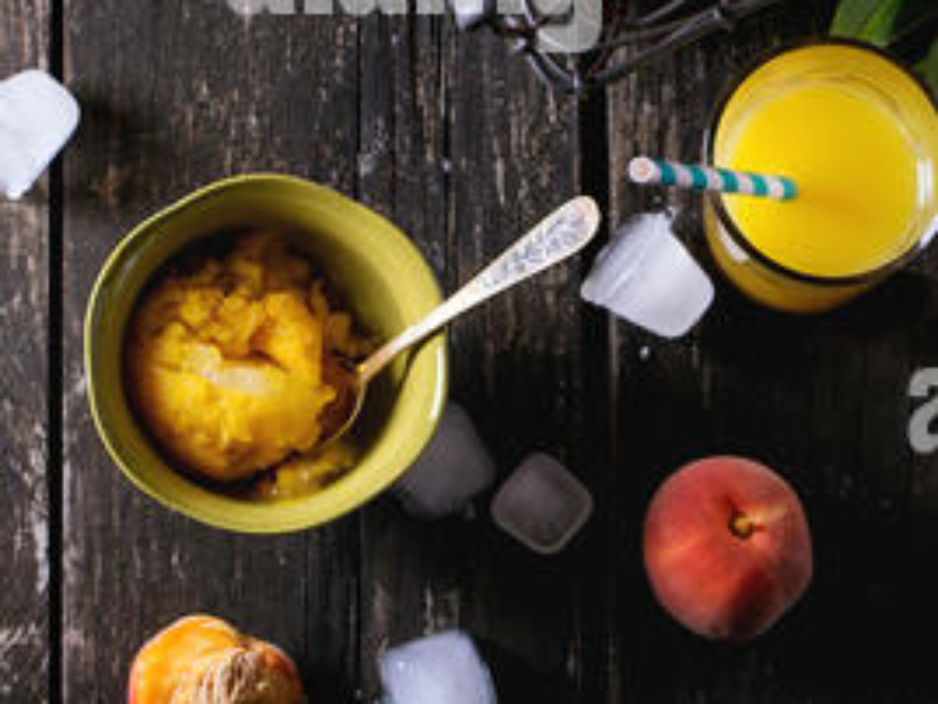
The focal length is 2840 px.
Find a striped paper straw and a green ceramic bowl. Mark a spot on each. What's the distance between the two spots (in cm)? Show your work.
Striped paper straw: at (712, 180), depth ≈ 102.2 cm
Green ceramic bowl: at (362, 288), depth ≈ 106.5 cm
Gap across the image ≈ 13.4 cm
Depth gap = 106.5 − 102.2 = 4.3 cm
Straight-line distance = √(gap across the image² + depth gap²) = √(13.4² + 4.3²) = 14.1 cm
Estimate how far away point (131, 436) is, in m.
1.020
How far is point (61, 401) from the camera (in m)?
1.111
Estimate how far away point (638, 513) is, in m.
1.100
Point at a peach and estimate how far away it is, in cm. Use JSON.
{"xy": [726, 548], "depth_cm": 105.1}
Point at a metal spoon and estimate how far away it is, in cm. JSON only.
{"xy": [474, 295], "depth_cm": 102.8}
